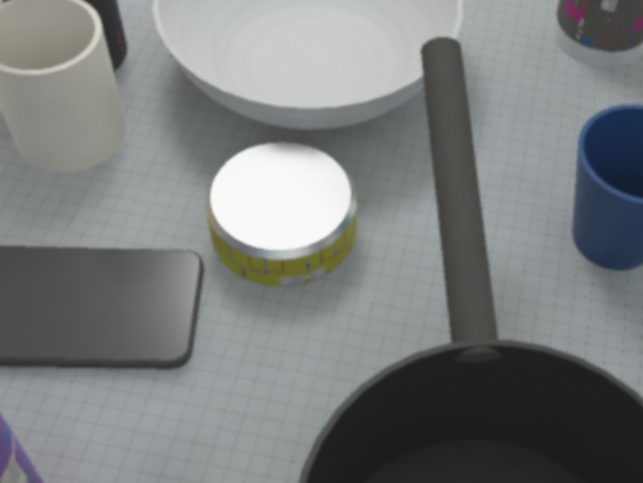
Tell me if pixel (150, 426) is nearer to the camera than 30 centimetres.
No

Estimate the true distance between the phone near (51, 306) and pixel (621, 265).
About 32.0 centimetres apart.

From where this photo was taken, how far away is pixel (295, 40)?
68.2 centimetres or so.

Please tell me the depth of the phone near (51, 306) as seen from the camera.
About 55.1 centimetres from the camera.

Checking: how far is pixel (540, 27) from my camera right now?
Its depth is about 69.5 centimetres.

